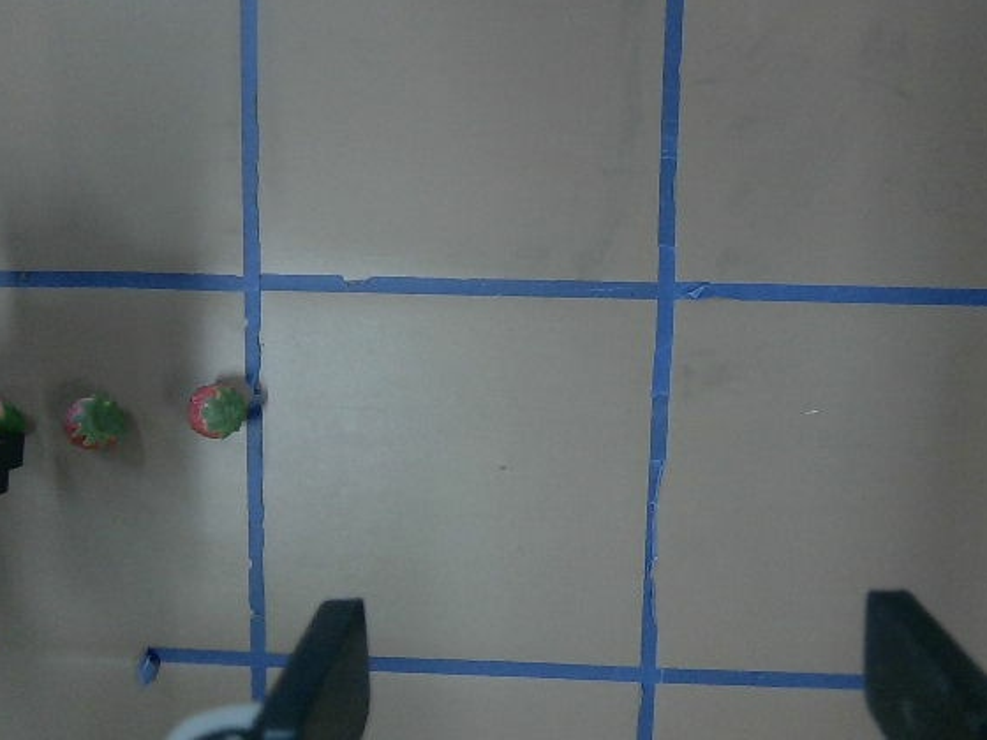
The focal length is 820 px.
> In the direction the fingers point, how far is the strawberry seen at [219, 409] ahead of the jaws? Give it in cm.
29.8 centimetres.
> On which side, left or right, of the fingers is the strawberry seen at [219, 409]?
Left.
